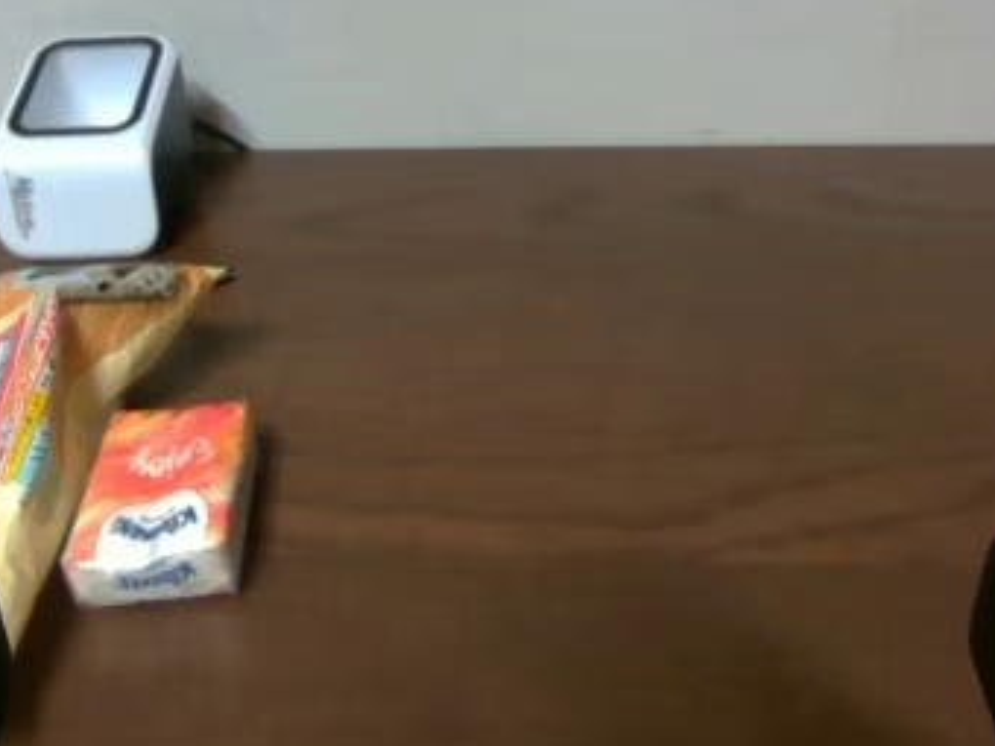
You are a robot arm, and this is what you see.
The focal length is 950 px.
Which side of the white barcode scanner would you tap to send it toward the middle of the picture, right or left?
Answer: Left.
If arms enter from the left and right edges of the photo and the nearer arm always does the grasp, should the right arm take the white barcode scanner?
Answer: No.
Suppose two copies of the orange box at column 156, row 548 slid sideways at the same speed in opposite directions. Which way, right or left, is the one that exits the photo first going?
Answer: Left.
